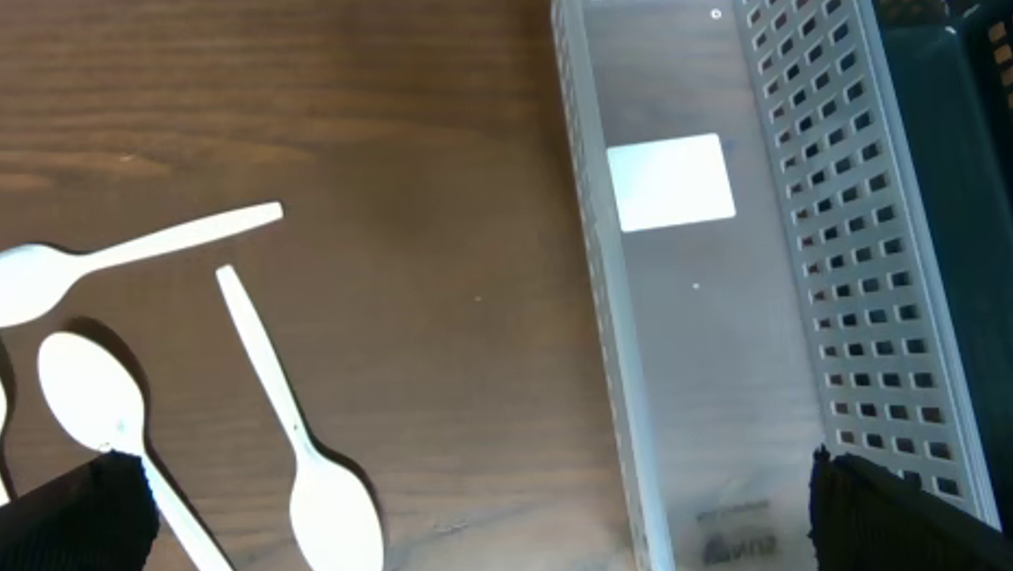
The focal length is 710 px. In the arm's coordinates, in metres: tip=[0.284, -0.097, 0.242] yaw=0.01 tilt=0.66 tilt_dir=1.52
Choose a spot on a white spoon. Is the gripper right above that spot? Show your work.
White spoon: pixel (92, 393)
Spot straight below the gripper: (444, 419)
Gap right in the image ≈ -0.166 m
Gap up in the image ≈ 0.011 m
Image right, in the arm's axes = (cos(yaw), sin(yaw)) = (cos(0.01), sin(0.01)) = (1.000, 0.010)
Image up, in the arm's axes = (-sin(yaw), cos(yaw)) = (-0.010, 1.000)
Move = gap right · image right + gap up · image up = -0.166 · (1.000, 0.010) + 0.011 · (-0.010, 1.000) = (-0.166, 0.009) m
New position = tip + move = (0.284, -0.097) + (-0.166, 0.009) = (0.118, -0.088) m
Length of the move = √((-0.166)² + 0.009²) = 0.166 m
Lined up (within 0.02 m)? 0.166 ≥ 0.02, so no
